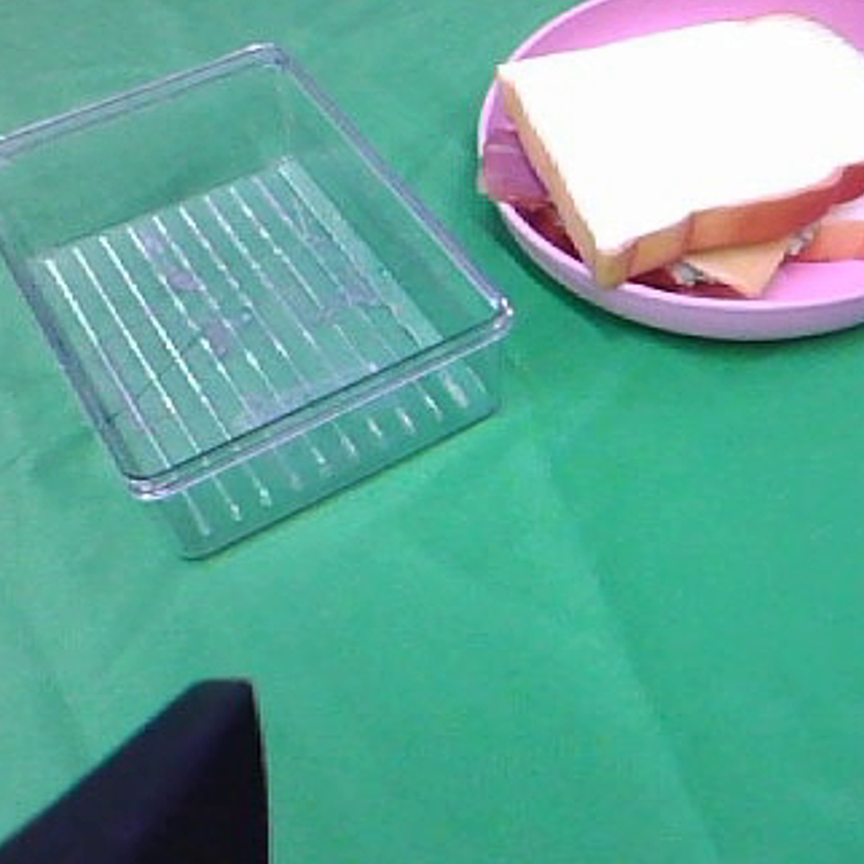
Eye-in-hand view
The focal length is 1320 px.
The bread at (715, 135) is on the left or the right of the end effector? right
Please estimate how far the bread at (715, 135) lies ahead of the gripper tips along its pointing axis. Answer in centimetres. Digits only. 39.1
